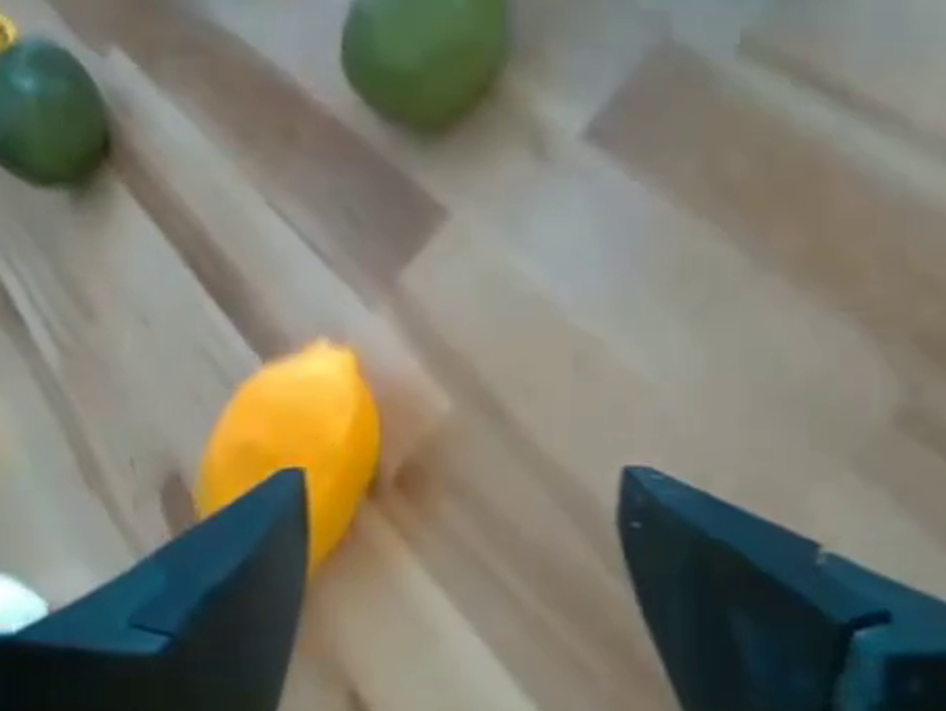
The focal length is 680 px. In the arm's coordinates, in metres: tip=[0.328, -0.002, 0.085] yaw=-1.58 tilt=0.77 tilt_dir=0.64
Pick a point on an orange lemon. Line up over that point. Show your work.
Orange lemon: at (291, 447)
Spot straight below the gripper: (622, 513)
Offset right in the image: about -0.080 m
Offset up in the image: about 0.017 m
Image right, in the arm's axes = (cos(yaw), sin(yaw)) = (cos(-1.58), sin(-1.58)) = (-0.009, -1.000)
Image up, in the arm's axes = (-sin(yaw), cos(yaw)) = (1.000, -0.009)
Move = offset right * image right + offset up * image up = -0.080 * (-0.009, -1.000) + 0.017 * (1.000, -0.009) = (0.018, 0.080) m
New position = tip + move = (0.328, -0.002) + (0.018, 0.080) = (0.346, 0.078) m
Length of the move = sqrt(0.018^2 + 0.080^2) = 0.082 m
Lined up already (within 0.02 m)? 0.082 >= 0.02, so no
